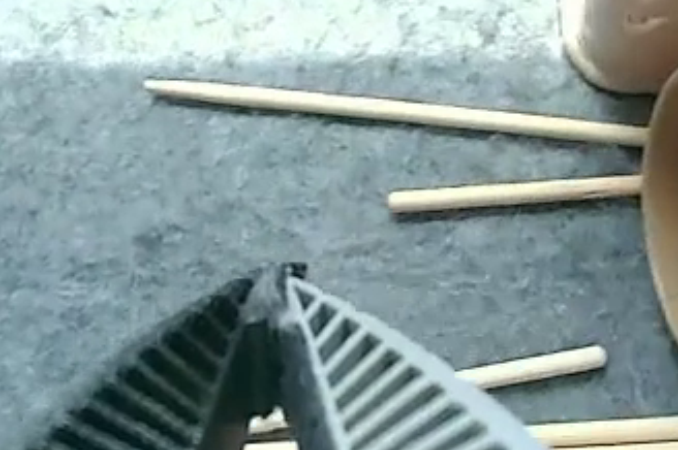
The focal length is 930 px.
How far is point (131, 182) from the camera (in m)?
0.275
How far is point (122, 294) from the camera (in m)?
0.261
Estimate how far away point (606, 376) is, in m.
0.235
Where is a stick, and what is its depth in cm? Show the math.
Location: (573, 188)
Opposite edges: (389, 203), (640, 185)
Apparent span = √((640 - 389)² + (203 - 185)²) = 252 px
Physical span ≈ 6.7 cm
Depth = focal length × physical span / apparent span = 930 × 6.7 / 252 = 24.7 cm
